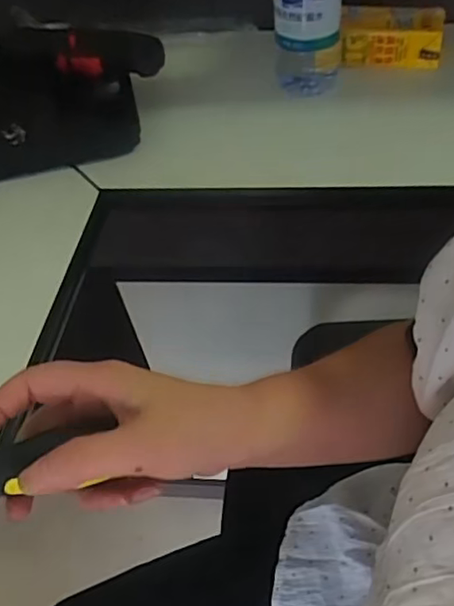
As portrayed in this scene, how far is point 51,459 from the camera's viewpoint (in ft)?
0.867

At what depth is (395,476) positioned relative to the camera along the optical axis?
470 mm

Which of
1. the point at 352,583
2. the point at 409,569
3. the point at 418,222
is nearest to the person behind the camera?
the point at 409,569

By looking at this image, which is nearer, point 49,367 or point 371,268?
point 49,367

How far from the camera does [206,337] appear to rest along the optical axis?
2.238 feet

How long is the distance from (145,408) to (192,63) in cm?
50.6

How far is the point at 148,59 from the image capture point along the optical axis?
1.806 feet

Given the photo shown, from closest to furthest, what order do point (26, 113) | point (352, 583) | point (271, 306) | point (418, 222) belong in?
point (352, 583), point (418, 222), point (26, 113), point (271, 306)

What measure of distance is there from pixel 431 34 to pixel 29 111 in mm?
393

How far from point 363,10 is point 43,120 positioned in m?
0.338

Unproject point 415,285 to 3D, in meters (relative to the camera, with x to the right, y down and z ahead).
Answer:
(0.196, -0.018, 0.596)

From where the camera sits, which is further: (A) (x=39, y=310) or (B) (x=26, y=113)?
(B) (x=26, y=113)

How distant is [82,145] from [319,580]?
0.434m

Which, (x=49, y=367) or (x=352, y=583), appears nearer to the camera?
(x=49, y=367)

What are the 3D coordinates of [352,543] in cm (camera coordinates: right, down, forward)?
(9.5, 18.4, 43.3)

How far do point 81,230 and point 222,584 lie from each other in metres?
0.325

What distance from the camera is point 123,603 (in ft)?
1.646

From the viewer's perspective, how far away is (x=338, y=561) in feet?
1.480

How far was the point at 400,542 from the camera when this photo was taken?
0.284m

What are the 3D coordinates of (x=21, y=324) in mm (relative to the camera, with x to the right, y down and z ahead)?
(-154, 17, 452)

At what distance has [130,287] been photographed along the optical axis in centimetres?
65.8

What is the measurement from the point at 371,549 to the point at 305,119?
0.382m

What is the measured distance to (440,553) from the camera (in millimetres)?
256
